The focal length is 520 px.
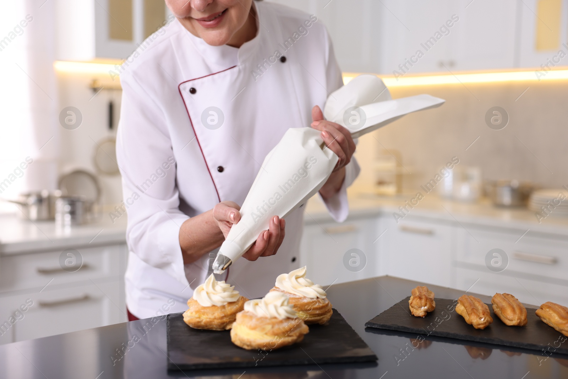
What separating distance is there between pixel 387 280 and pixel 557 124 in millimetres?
1829

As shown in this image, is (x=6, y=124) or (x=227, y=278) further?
(x=6, y=124)

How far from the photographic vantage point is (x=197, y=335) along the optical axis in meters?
0.79

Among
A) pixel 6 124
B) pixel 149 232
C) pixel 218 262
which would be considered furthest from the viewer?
pixel 6 124

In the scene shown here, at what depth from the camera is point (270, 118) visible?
4.04 feet

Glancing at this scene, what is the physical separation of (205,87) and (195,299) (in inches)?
21.0

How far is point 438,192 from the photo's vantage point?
2891 mm

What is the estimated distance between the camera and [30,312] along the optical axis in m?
1.74

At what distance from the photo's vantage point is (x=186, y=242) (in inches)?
42.1

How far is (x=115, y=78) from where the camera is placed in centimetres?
246

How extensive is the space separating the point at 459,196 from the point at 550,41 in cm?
84

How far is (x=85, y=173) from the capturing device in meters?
2.42

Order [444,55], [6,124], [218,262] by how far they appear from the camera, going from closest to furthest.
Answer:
[218,262] < [6,124] < [444,55]

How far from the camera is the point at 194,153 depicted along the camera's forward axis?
1.17 metres

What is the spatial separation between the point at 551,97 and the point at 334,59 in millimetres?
1646

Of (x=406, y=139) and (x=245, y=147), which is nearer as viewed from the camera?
(x=245, y=147)

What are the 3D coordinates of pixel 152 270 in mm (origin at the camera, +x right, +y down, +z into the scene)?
(-307, 190, 1220)

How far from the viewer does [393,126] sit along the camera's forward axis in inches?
125

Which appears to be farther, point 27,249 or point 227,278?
point 27,249

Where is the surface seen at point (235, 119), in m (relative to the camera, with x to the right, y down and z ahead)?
(-0.11, -0.16, 1.19)

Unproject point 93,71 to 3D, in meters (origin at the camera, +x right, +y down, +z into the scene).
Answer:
(-0.87, -0.54, 2.40)

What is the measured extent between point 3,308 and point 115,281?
371mm

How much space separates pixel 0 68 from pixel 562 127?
2.53 m
